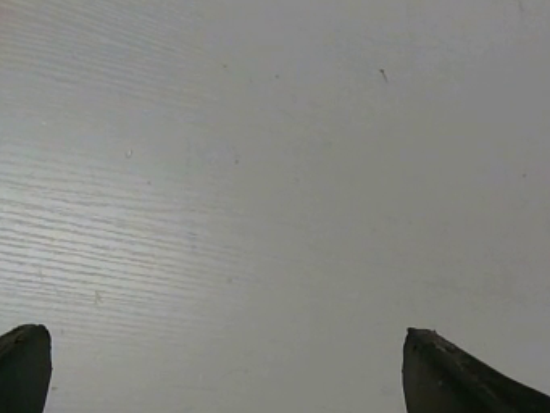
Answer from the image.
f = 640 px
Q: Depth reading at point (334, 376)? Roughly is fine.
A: About 40 cm
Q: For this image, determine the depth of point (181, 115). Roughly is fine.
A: About 38 cm
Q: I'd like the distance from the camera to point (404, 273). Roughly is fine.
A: About 44 cm
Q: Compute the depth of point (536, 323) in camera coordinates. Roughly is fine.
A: About 50 cm
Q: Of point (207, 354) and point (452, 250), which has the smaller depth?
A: Point (207, 354)
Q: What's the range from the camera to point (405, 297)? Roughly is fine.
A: About 44 cm
